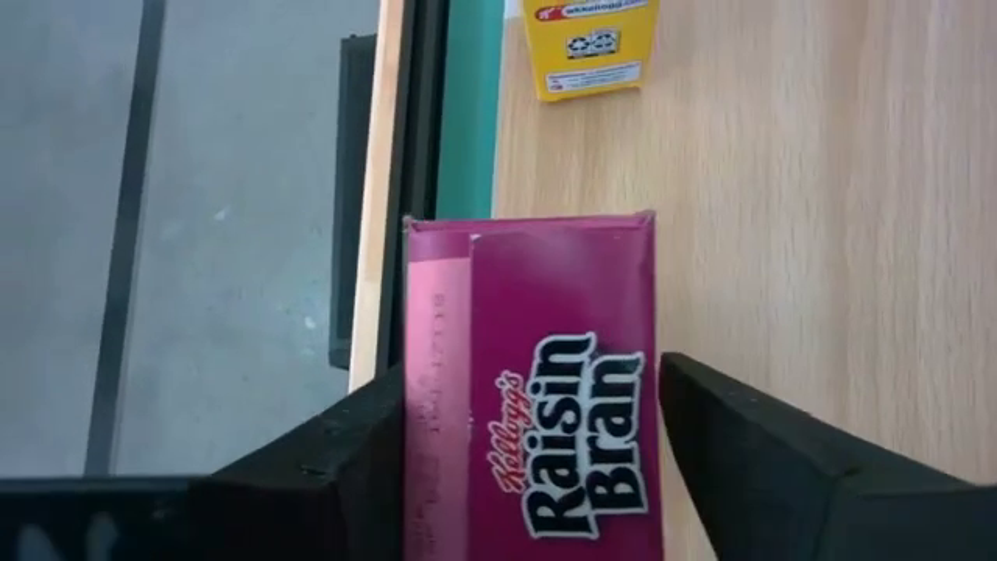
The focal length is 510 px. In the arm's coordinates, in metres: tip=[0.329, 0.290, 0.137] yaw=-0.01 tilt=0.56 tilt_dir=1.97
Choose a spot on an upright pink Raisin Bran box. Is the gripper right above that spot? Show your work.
Upright pink Raisin Bran box: at (530, 390)
Going straight down, the gripper lands at: (549, 373)
Gap right in the image ≈ 0.003 m
Gap up in the image ≈ -0.003 m
Image right, in the arm's axes = (cos(yaw), sin(yaw)) = (cos(-0.01), sin(-0.01)) = (1.000, -0.010)
Image up, in the arm's axes = (-sin(yaw), cos(yaw)) = (0.010, 1.000)
Move = gap right × image right + gap up × image up = 0.003 × (1.000, -0.010) + (-0.003) × (0.010, 1.000) = (0.003, -0.003) m
Goal = tip + move = (0.329, 0.290) + (0.003, -0.003) = (0.332, 0.287) m
Distance to move = √(0.003² + (-0.003)²) = 0.004 m
Lined up (within 0.02 m)? 0.004 < 0.02, so yes
